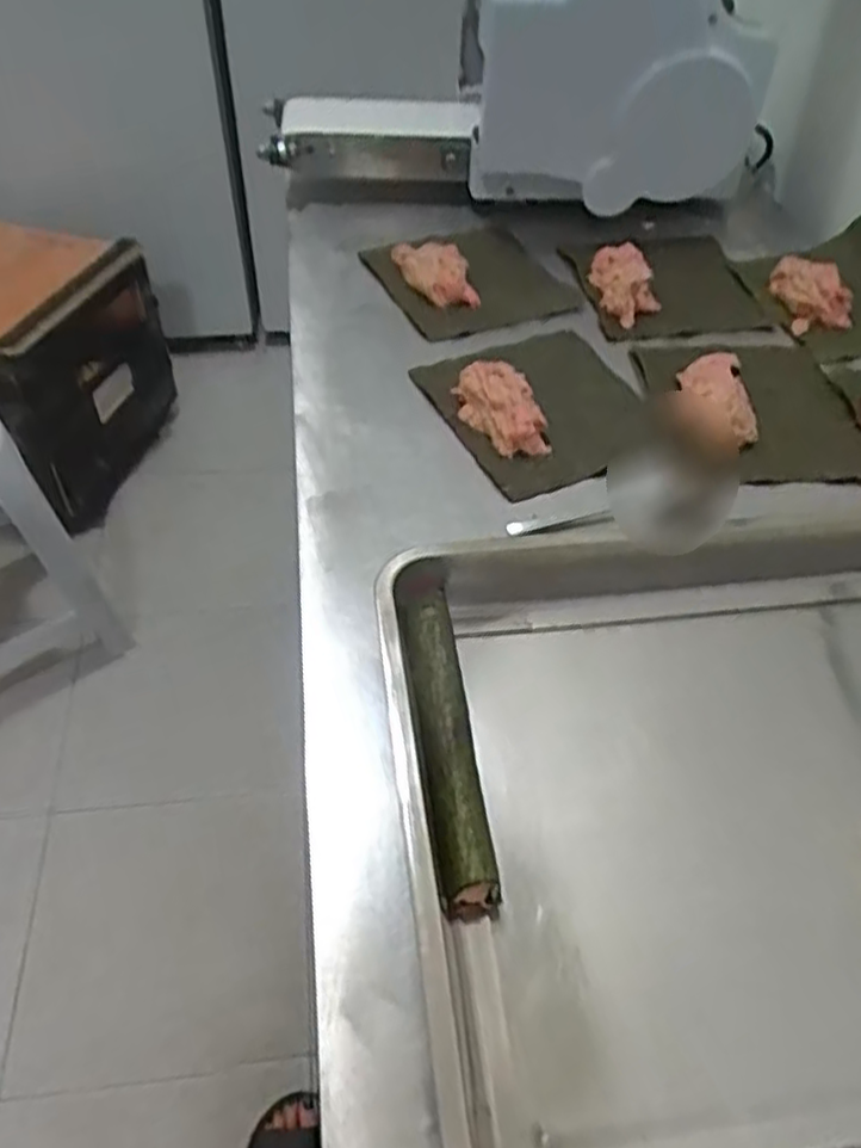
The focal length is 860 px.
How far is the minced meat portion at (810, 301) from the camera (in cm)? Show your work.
Edges: (770, 294), (852, 294)
Real span: about 8.4 cm
Span in pixels = 852 - 770 = 82 px
Distance = focal length * real span / span in pixels = 860 * 8.4 / 82 = 88.1 cm
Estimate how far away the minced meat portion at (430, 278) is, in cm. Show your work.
Edges: (391, 249), (479, 305)
Real span: about 10.8 cm
Span in pixels = sqrt((479 - 391)^2 + (305 - 249)^2) = 104 px
Distance = focal length * real span / span in pixels = 860 * 10.8 / 104 = 89.3 cm
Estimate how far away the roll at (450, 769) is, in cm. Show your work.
Edges: (419, 597), (475, 917)
Real span: about 20.0 cm
Span in pixels = sqrt((475 - 419)^2 + (917 - 597)^2) = 325 px
Distance = focal length * real span / span in pixels = 860 * 20.0 / 325 = 52.9 cm
